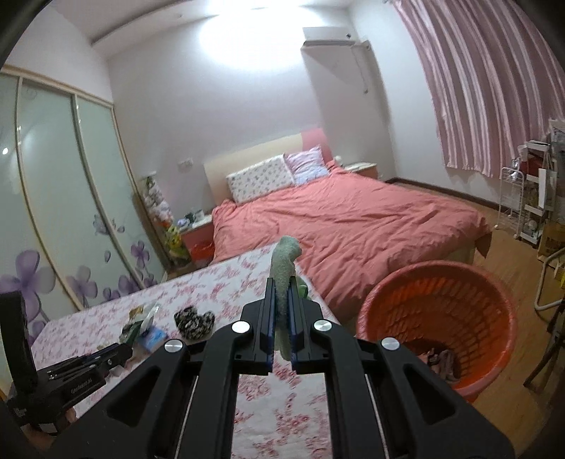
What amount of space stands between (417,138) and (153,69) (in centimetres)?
341.6

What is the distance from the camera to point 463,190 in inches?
72.27

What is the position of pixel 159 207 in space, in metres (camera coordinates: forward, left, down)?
(2.095, 1.346, -0.248)

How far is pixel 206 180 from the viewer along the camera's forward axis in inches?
91.31

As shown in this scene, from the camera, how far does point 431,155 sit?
6.998 ft

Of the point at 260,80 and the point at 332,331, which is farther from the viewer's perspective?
the point at 260,80

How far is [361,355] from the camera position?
67 mm

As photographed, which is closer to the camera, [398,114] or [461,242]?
[461,242]

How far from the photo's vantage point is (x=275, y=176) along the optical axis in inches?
88.16

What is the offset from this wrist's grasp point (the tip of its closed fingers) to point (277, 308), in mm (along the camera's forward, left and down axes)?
(-23, 4, 4)

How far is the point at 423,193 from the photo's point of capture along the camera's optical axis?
1.213 m

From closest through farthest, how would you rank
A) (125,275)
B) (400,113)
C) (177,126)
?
(125,275)
(177,126)
(400,113)

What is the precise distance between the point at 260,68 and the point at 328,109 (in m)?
0.991

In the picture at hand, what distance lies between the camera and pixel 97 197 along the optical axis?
1.304m

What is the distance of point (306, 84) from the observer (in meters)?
2.241

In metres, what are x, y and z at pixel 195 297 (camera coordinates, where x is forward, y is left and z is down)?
(0.460, 0.203, 0.156)

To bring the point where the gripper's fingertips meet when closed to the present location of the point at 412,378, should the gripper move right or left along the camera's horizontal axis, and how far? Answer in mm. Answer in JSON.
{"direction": "right", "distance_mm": 43}

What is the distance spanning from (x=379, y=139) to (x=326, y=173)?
120.0 cm

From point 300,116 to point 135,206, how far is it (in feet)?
7.140

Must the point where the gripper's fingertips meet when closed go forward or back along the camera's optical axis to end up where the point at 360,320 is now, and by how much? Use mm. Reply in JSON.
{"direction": "forward", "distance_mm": 170}

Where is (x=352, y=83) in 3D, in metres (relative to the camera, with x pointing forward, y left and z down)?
(2.349, -0.945, -1.984)

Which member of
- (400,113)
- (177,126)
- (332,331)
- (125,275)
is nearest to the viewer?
(332,331)

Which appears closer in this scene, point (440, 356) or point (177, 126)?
point (440, 356)

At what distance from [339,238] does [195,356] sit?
103.1 centimetres

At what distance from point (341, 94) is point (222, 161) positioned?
1748 mm

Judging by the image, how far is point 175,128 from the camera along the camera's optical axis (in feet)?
6.729

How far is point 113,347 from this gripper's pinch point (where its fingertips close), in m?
0.204
